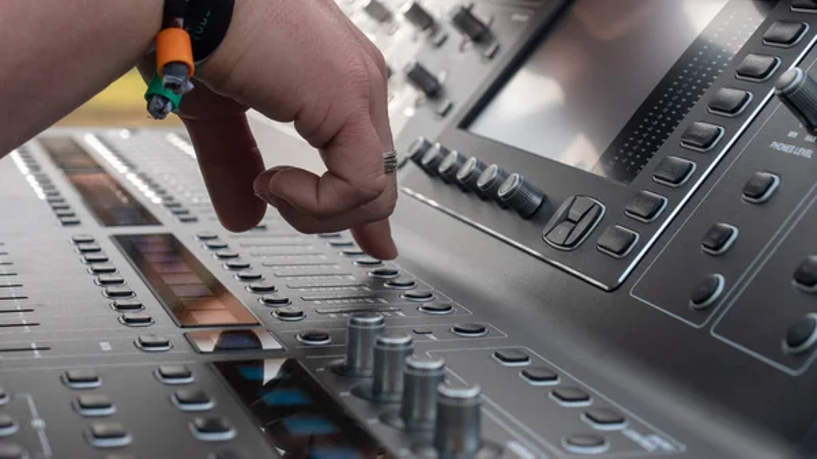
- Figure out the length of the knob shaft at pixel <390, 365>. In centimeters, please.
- 1.8 cm
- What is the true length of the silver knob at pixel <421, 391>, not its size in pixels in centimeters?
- 1.8 cm
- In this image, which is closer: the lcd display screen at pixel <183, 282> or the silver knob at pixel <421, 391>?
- the silver knob
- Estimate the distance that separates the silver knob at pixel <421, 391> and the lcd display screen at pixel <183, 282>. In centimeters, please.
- 15.5 cm
